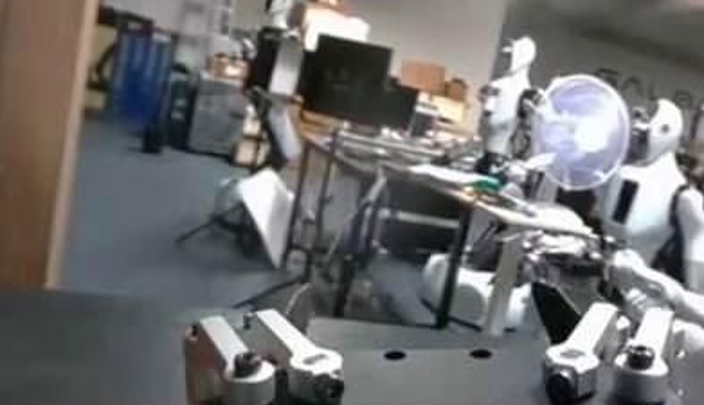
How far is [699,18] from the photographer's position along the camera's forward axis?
19.951 ft

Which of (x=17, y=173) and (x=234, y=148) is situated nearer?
(x=17, y=173)

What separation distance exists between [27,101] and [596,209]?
185.3 centimetres

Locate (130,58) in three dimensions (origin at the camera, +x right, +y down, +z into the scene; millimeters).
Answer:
(-2611, -1718, 7137)

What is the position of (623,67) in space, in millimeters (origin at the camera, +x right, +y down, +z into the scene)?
(3132, -1548, 6458)

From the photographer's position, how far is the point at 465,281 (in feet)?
9.75

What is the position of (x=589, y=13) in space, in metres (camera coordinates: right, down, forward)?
(2.759, -2.187, 6.496)

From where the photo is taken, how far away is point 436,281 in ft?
10.57

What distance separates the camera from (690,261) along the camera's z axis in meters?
1.84

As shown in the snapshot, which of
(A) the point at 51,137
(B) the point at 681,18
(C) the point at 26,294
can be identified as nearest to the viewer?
(C) the point at 26,294

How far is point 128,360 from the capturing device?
529 mm

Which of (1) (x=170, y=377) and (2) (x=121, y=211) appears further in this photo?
(2) (x=121, y=211)

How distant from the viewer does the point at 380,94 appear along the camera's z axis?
2.31 metres

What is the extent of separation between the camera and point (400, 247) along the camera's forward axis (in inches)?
168.92

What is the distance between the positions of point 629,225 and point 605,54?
5.22 metres

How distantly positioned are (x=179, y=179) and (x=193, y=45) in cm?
304.8

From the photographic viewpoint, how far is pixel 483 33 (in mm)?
7026

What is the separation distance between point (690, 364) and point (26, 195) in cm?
110.1

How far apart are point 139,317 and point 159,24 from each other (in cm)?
736.7

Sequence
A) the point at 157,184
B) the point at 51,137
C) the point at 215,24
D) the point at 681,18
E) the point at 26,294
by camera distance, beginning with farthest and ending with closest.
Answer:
the point at 215,24 > the point at 681,18 > the point at 157,184 > the point at 51,137 > the point at 26,294

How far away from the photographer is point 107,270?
2884 mm

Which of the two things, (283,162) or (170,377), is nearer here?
(170,377)

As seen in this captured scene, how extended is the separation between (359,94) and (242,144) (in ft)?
13.72
